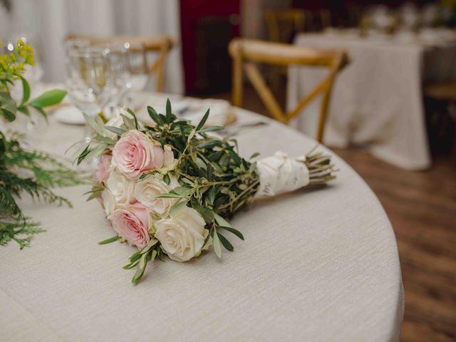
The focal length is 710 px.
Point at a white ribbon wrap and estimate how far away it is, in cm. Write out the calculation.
Pixel: (280, 174)
Edge pixels: (259, 179), (308, 169)
Apparent size = sqrt((308 - 259)^2 + (179 - 169)^2) = 50 px
Actual size: about 8.8 cm
Depth = focal length * actual size / apparent size = 710 * 8.8 / 50 = 125.0 cm
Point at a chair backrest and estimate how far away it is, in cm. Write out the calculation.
Pixel: (283, 58)
Edge pixels: (233, 63), (333, 83)
Apparent size = sqrt((333 - 233)^2 + (83 - 63)^2) = 102 px
Actual size: about 30.8 cm
Depth = focal length * actual size / apparent size = 710 * 30.8 / 102 = 214.4 cm
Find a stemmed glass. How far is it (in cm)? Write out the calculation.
Pixel: (89, 80)
Edge pixels: (87, 47), (90, 140)
Apparent size = sqrt((90 - 87)^2 + (140 - 47)^2) = 93 px
Actual size: about 19.4 cm
Depth = focal length * actual size / apparent size = 710 * 19.4 / 93 = 148.1 cm
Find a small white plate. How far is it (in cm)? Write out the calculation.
Pixel: (70, 115)
Edge pixels: (54, 112), (85, 120)
Apparent size = sqrt((85 - 54)^2 + (120 - 112)^2) = 32 px
Actual size: about 7.9 cm
Depth = focal length * actual size / apparent size = 710 * 7.9 / 32 = 175.3 cm
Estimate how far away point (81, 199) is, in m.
1.313
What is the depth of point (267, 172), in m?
1.252
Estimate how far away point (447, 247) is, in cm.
270.0
